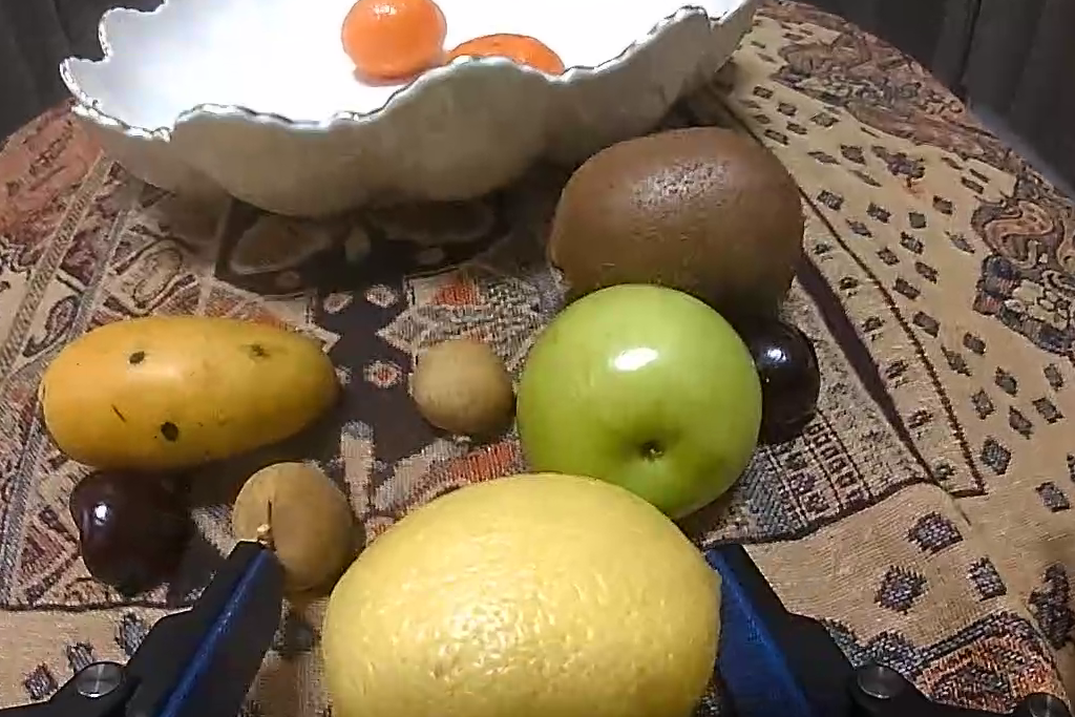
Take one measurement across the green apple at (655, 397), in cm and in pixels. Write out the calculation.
Real size ≈ 4.6 cm
Edge pixels: (528, 353), (758, 433)
Size in pixels = √((758 − 528)² + (433 − 353)²) = 244 px
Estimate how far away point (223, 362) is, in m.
0.128
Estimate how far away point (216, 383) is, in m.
0.126
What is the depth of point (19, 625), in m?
0.122
